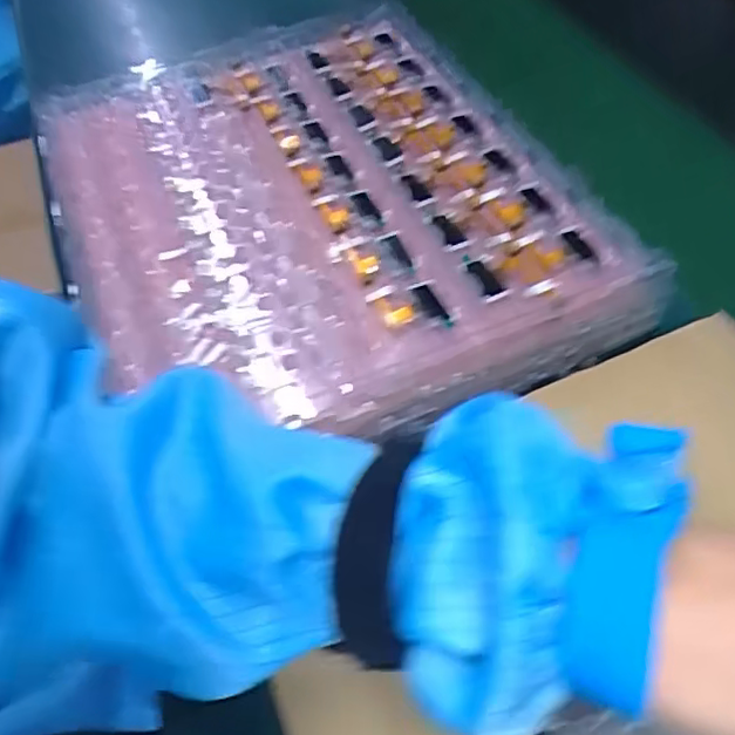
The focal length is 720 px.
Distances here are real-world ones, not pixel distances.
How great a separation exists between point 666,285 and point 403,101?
0.257m

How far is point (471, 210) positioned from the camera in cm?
44.6

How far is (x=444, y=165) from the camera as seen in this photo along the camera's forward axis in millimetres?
481

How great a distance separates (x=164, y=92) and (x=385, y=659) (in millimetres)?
487

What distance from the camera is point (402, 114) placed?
1.723 feet

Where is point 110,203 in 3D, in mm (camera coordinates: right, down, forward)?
(-178, -114, 490)

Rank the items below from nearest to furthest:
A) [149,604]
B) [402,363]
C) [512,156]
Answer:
1. [149,604]
2. [402,363]
3. [512,156]

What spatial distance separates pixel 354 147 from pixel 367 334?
18.0 cm

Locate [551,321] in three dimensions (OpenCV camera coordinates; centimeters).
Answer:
(9.7, -2.5, 38.1)

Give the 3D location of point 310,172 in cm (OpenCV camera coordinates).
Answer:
(-3.9, -13.2, 48.1)

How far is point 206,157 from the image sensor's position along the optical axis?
1.654 feet

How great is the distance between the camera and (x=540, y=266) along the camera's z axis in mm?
410

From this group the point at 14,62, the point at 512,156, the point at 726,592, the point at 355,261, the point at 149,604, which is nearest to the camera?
the point at 726,592

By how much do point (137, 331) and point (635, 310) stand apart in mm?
276

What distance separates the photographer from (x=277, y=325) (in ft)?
1.308

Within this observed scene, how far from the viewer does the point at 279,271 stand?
1.397ft

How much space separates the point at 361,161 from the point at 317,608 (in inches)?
13.86

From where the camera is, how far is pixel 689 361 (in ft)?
1.387

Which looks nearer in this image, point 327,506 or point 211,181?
point 327,506

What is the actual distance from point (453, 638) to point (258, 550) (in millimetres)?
58

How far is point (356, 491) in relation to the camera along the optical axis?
218 mm

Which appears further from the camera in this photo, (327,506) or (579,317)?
(579,317)

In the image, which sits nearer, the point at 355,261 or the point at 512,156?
the point at 355,261
